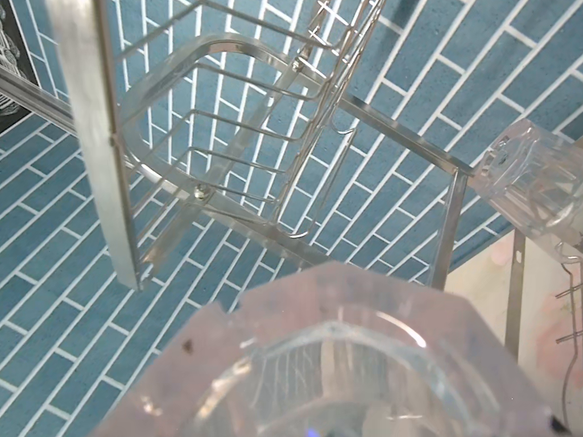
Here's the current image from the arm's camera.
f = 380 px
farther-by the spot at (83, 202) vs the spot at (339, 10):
35 cm
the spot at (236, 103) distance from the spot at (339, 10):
24 cm
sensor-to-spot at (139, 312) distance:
71 cm
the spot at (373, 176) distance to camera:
59 cm
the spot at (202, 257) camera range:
78 cm
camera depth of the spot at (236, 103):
61 cm
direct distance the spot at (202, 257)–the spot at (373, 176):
38 cm
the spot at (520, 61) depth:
37 cm
